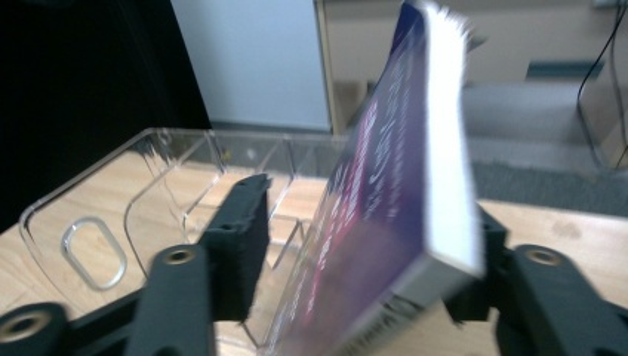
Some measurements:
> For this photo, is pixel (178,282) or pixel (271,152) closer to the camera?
Pixel (178,282) is closer to the camera.
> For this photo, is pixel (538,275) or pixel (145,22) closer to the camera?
Pixel (538,275) is closer to the camera.
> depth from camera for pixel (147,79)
Roughly 1.48 metres from the viewpoint.
